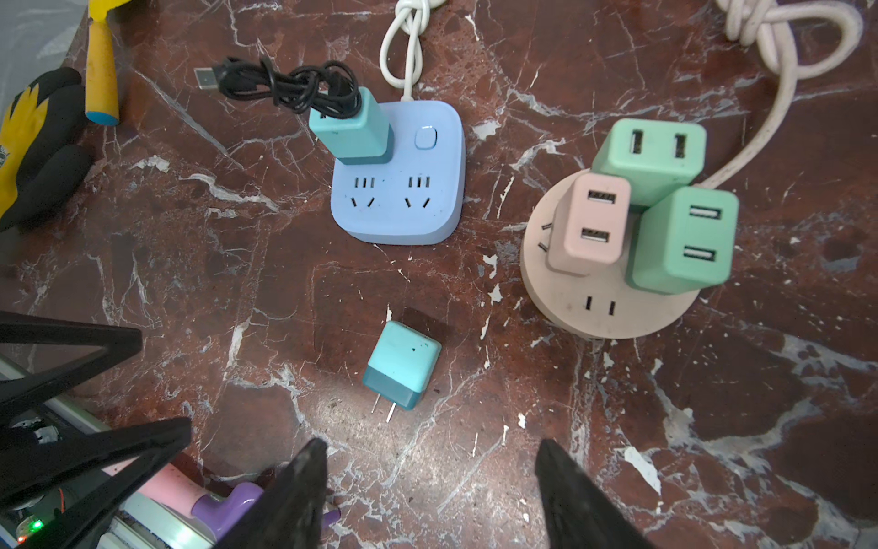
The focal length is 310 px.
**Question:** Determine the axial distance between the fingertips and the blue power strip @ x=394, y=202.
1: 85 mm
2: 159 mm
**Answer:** 2

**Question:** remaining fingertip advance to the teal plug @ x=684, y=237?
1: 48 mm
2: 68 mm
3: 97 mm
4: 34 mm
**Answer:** 2

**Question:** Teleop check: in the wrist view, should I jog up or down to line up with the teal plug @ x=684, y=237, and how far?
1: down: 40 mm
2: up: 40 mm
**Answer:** 2

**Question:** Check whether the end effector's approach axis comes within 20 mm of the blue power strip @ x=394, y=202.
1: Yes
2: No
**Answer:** 2

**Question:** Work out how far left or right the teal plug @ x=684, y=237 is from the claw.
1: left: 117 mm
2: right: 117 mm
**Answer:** 2

